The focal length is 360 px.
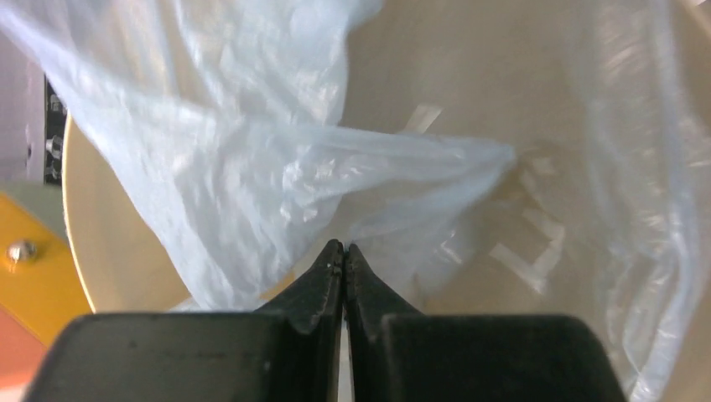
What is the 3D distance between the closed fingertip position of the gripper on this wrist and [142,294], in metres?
0.099

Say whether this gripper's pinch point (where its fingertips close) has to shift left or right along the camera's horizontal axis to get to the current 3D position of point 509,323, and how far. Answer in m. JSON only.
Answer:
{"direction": "right", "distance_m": 0.017}

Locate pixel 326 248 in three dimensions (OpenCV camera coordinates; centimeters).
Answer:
(-0.8, 1.6, 12.9)

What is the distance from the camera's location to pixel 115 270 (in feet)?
0.527

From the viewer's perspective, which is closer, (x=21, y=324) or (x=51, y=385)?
(x=51, y=385)

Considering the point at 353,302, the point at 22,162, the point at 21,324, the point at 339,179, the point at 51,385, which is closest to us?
the point at 51,385

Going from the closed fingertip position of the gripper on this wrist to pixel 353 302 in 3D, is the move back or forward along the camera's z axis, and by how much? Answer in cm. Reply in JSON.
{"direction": "back", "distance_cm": 6.5}

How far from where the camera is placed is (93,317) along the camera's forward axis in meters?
0.033

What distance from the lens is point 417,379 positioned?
0.030 meters

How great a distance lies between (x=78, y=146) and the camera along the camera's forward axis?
13.8 centimetres

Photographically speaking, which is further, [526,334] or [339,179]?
[339,179]

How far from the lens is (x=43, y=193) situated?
1.331 ft

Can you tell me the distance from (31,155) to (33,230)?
7.05 inches

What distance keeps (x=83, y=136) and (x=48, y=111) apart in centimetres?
43.0

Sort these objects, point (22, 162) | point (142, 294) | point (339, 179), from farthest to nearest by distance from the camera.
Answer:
point (22, 162), point (142, 294), point (339, 179)

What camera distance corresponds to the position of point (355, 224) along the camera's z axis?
6.26 inches

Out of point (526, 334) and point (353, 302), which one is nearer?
point (526, 334)

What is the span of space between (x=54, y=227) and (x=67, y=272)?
0.063 m

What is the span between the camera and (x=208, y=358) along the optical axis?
0.031 metres

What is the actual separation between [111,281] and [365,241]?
11.5cm

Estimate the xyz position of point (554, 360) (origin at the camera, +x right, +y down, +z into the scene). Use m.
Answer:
(0.018, 0.013, 0.031)

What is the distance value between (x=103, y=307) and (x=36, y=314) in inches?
8.96

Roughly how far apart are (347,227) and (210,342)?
5.00 inches

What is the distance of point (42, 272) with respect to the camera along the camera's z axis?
13.31 inches

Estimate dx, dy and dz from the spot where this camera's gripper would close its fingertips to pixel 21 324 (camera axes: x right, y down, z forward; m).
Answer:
(-0.271, 0.082, 0.149)

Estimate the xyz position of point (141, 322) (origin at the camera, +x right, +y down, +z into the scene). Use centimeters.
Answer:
(-1.9, 1.1, 3.3)

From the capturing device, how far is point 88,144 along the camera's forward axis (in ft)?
0.461
